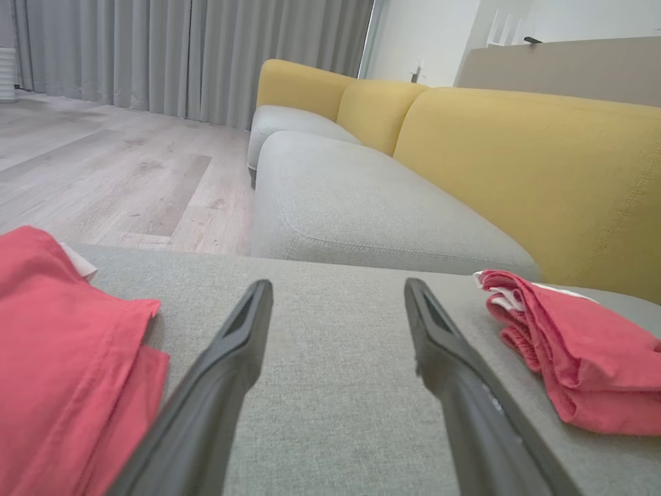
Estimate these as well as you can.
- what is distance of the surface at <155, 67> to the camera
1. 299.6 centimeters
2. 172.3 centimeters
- 1
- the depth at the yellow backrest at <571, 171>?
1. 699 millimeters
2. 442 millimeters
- 1
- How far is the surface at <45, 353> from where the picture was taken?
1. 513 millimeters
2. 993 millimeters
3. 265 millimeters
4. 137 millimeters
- 4
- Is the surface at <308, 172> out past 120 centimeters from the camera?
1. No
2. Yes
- 1
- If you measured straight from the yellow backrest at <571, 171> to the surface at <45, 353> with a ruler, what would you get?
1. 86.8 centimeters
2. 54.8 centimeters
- 1
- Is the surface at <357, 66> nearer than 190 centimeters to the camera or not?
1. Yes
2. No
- 2
